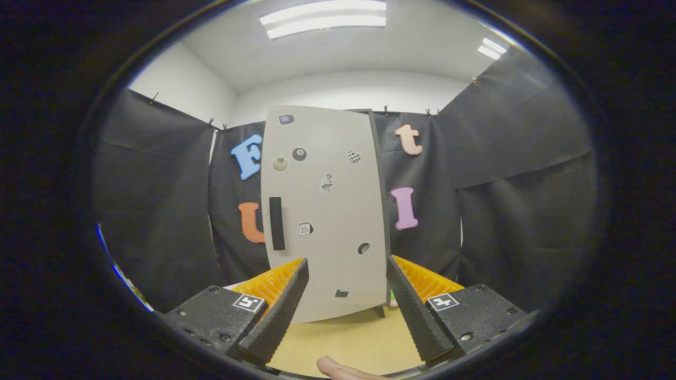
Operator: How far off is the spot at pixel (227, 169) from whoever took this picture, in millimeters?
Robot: I'd say 1079 mm.
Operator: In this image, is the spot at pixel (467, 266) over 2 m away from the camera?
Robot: no
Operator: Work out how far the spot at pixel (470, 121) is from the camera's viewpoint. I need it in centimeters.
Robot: Roughly 78.7 cm from the viewpoint.
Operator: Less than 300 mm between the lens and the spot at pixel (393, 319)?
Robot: no
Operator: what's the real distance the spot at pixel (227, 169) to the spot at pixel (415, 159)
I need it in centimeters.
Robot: The distance is about 137.8 cm.
